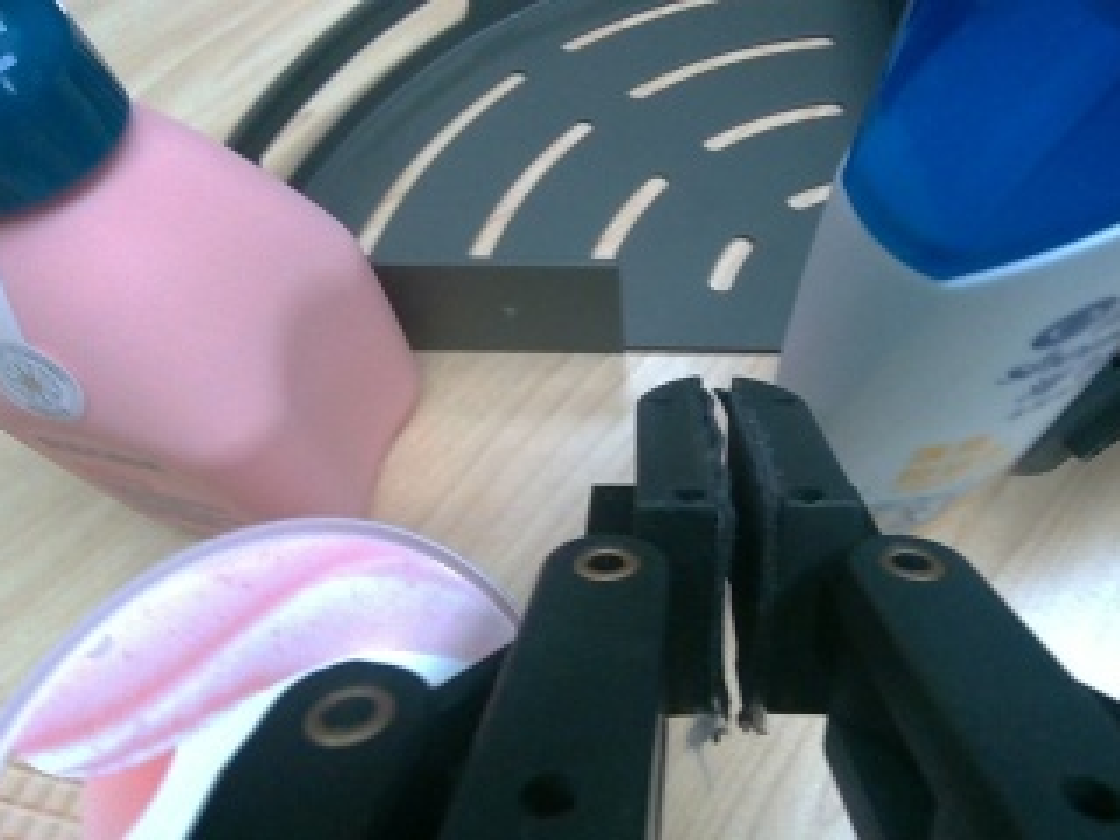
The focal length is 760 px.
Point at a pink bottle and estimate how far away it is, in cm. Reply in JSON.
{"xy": [166, 323], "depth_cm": 13.4}
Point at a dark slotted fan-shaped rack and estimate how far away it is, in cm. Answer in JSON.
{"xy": [579, 166], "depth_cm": 27.4}
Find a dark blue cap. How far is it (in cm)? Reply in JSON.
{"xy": [12, 92], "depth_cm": 10.8}
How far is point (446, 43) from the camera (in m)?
0.30
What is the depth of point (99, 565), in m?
0.20
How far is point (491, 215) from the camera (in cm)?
26.5
